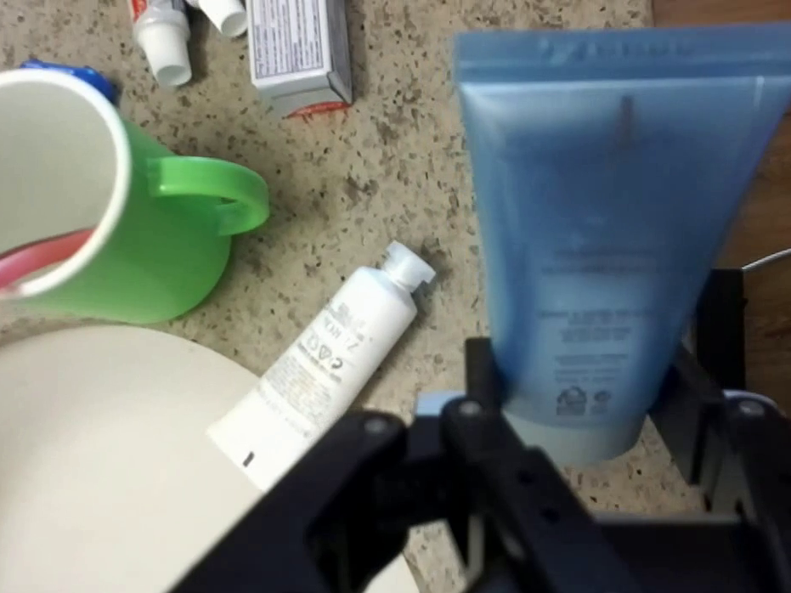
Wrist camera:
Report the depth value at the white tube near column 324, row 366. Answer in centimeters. Approximately 24.3 centimeters.
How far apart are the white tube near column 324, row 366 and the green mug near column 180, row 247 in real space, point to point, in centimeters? My estimate is 7.0 centimeters.
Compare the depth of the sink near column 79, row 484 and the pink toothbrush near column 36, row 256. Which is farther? The sink is more distant.
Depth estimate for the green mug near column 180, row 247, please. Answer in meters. 0.234 meters, roughly.
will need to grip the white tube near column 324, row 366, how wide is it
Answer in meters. I'd estimate 0.033 meters.
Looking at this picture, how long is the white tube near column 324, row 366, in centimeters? About 11.4 centimeters, I think.
